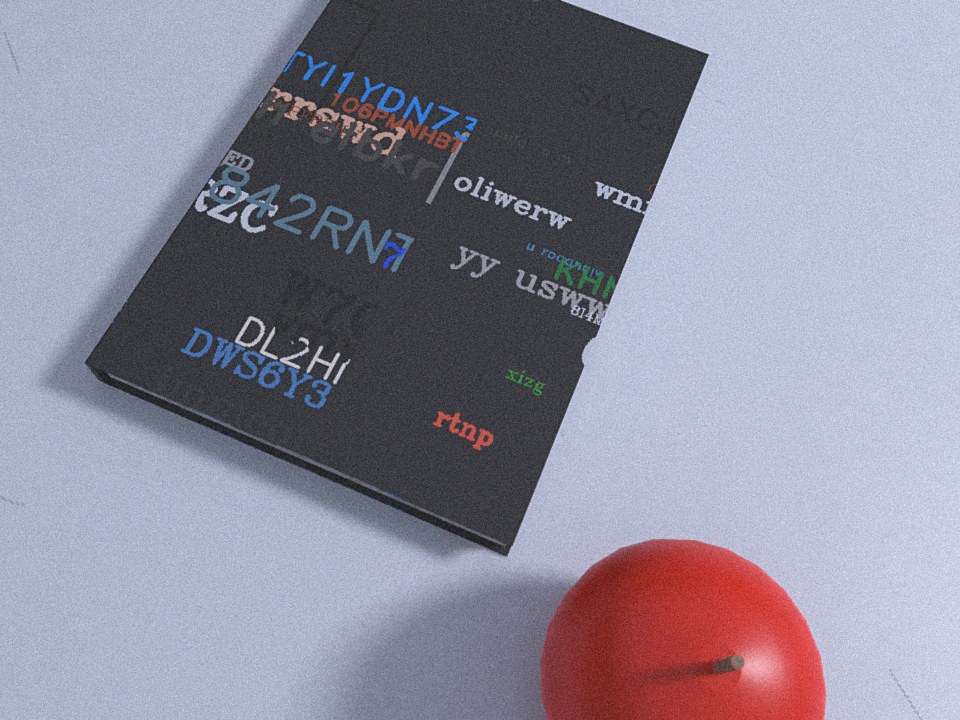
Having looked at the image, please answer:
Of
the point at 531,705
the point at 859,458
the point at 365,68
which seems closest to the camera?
the point at 531,705

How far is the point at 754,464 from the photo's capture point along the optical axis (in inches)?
9.53

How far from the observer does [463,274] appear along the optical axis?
0.803ft

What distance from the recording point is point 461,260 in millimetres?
246

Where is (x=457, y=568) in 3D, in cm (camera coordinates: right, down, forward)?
(-0.6, 5.3, 22.4)

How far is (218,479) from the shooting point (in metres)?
0.229

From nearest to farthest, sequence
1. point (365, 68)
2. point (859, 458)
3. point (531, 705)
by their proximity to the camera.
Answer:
point (531, 705), point (859, 458), point (365, 68)

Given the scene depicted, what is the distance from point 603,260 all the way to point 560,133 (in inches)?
1.80

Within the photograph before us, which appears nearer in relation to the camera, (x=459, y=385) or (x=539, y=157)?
(x=459, y=385)

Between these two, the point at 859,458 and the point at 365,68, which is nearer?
the point at 859,458

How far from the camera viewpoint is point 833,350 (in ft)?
0.849

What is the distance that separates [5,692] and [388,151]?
0.172 meters

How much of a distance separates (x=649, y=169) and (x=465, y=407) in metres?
0.096

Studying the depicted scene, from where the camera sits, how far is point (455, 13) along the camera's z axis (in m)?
0.284

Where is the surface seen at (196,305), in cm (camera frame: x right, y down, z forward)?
(-7.6, -1.5, 23.5)

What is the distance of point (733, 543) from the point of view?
0.763 feet

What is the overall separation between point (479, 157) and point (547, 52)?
4.8cm

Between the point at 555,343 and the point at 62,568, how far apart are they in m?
0.138

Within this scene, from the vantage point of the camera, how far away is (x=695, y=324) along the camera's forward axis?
0.849 ft

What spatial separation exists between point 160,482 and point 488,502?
0.281 ft

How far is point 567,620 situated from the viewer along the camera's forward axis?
183mm

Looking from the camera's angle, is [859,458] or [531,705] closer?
[531,705]

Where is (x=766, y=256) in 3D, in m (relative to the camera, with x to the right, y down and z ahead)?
(0.089, -0.032, 0.271)
